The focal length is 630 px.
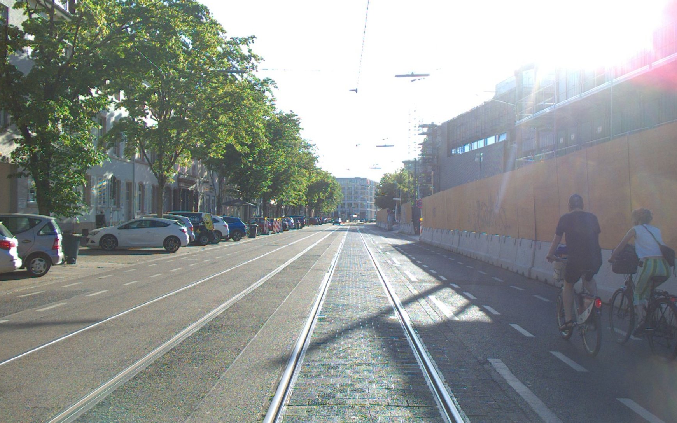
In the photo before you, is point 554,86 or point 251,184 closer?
point 554,86

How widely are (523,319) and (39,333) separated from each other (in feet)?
23.2

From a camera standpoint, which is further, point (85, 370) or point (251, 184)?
point (251, 184)

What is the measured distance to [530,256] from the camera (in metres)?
17.5

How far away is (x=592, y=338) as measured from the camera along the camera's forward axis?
8081 millimetres

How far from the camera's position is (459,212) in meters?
29.4

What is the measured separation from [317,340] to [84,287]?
8675 millimetres

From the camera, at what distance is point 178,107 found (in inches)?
1145

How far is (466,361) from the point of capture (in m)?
6.85

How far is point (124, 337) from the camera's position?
26.4 ft

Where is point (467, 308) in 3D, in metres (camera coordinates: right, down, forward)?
(2.28, 1.62, 11.00)

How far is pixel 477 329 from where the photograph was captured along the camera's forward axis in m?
8.93

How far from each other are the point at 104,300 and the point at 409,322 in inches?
241

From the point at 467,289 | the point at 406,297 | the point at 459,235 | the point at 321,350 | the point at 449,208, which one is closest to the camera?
the point at 321,350

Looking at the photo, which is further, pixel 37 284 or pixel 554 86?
pixel 554 86

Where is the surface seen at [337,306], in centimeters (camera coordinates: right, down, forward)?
(-1, 157, 1082)

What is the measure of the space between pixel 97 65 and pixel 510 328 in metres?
19.1

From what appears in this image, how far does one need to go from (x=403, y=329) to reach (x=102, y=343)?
3.93 metres

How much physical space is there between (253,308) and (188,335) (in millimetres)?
2558

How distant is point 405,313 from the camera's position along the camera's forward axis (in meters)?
10.2

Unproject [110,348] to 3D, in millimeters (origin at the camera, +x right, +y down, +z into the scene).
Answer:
(-2667, 1524, 7380)

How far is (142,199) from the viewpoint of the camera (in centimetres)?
4288

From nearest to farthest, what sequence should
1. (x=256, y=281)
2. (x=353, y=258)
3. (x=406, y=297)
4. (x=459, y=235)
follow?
(x=406, y=297) < (x=256, y=281) < (x=353, y=258) < (x=459, y=235)
